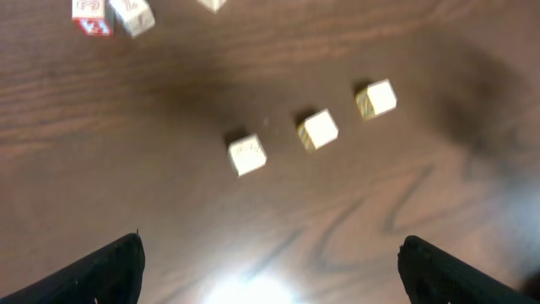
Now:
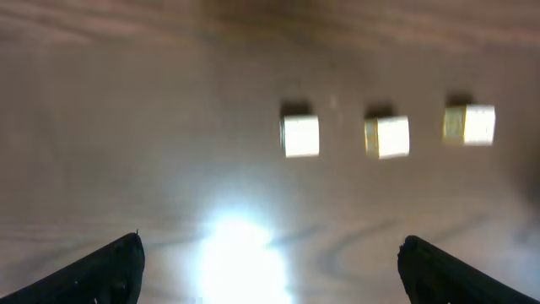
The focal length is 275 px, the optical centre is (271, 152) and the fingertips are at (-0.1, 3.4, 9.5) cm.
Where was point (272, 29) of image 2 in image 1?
[195, 86]
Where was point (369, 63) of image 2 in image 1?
[281, 83]
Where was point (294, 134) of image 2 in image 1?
[241, 155]
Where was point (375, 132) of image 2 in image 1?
[304, 129]
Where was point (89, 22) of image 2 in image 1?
[42, 130]
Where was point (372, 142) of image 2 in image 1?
[307, 139]
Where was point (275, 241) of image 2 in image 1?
[267, 259]
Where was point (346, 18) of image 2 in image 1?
[248, 59]
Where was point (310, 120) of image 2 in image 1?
[252, 139]
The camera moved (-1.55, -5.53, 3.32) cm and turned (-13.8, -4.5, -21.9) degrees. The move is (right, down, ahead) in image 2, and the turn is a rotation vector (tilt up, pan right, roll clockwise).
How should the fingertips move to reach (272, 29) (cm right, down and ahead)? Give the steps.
In image 1: (195, 86)
Lens distortion: small
Without the rotation = (195, 86) rotated by (13.8, 4.5, 21.9) degrees = (257, -9)
Disparity in y = -9 - 29 = -38 px
Pixels from centre = -9 - 152 = -161 px
Depth = (focal length × move down - pixels from centre × move ahead) / disparity = (275 × (-5.53) - (-161) × 3.32) / (-38) = (-1520.75 - (-534.52)) / (-38) = -986.23 / (-38) = 26.0 cm
Right of the camera = (x - centre x) × depth / focal length = (272 - 271) × 26.0 / 275 = 0.1 cm
Down from the camera = (y - centre y) × depth / focal length = (29 - 152) × 26.0 / 275 = -11.6 cm
From the fingertips = (right, down, depth) - fingertips = (0.1, -11.6, 26.0) - (-0.1, 3.4, 9.5) = (0.2, -15.0, 16.5) cm
Between the fingers? no
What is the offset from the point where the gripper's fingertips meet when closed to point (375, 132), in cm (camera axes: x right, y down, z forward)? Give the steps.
In image 1: (304, 129)
Lens distortion: small
Without the rotation = (304, 129) rotated by (13.8, 4.5, 21.9) degrees = (347, 80)
Disparity in y = 80 - 132 = -52 px
Pixels from centre = 80 - 152 = -72 px
Depth = (focal length × move down - pixels from centre × move ahead) / disparity = (275 × (-5.53) - (-72) × 3.32) / (-52) = (-1520.75 - (-239.04)) / (-52) = -1281.71 / (-52) = 24.6 cm
Right of the camera = (x - centre x) × depth / focal length = (375 - 271) × 24.6 / 275 = 9.3 cm
Down from the camera = (y - centre y) × depth / focal length = (132 - 152) × 24.6 / 275 = -1.8 cm
From the fingertips = (right, down, depth) - fingertips = (9.3, -1.8, 24.6) - (-0.1, 3.4, 9.5) = (9.4, -5.2, 15.1) cm
Between the fingers? no
